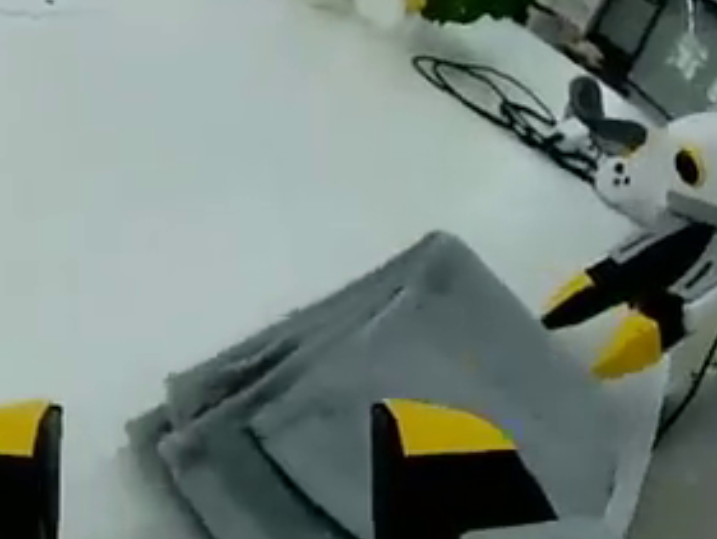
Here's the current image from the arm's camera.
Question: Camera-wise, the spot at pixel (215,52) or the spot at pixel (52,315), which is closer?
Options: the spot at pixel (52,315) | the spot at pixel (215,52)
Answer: the spot at pixel (52,315)

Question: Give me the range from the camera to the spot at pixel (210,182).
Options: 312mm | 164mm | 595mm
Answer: 312mm

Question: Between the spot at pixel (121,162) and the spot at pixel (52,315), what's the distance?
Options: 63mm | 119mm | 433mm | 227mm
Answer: 119mm

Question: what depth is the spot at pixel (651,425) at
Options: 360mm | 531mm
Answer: 360mm

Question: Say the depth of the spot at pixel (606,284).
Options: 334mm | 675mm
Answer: 334mm

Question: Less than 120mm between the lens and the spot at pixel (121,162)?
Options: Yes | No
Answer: No

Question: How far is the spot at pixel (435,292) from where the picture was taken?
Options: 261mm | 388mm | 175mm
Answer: 261mm

